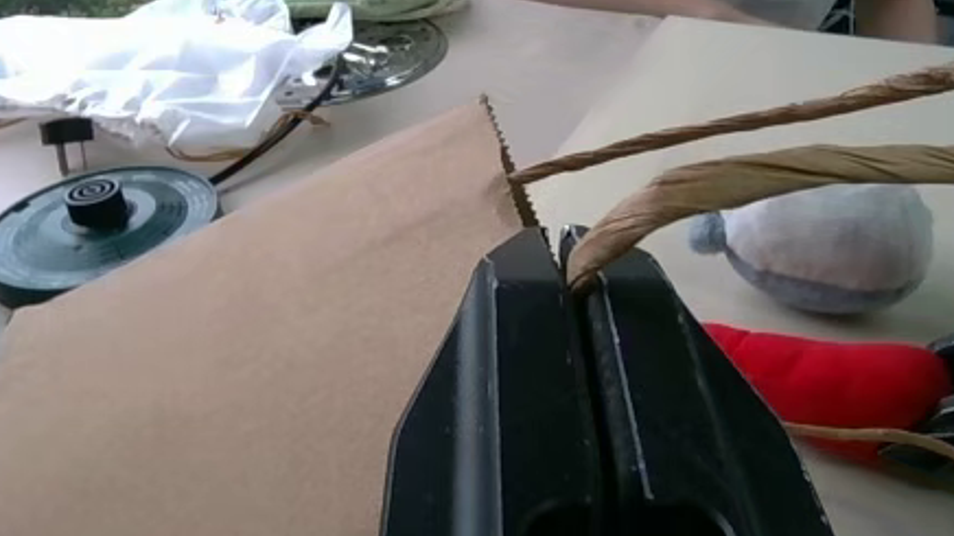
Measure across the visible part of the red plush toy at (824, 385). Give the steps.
Actual size ≈ 3.1 cm
Edge pixels: (820, 426), (830, 341)
Apparent size = √((830 − 820)² + (426 − 341)²) = 86 px
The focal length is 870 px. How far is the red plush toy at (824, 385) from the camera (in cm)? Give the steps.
Depth = focal length × actual size / apparent size = 870 × 3.1 / 86 = 31.4 cm
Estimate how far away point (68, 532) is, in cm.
13.8
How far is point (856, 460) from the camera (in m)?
0.30
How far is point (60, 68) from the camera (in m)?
0.57
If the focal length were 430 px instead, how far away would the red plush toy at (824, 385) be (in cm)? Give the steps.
Depth = focal length × actual size / apparent size = 430 × 3.1 / 86 = 15.5 cm
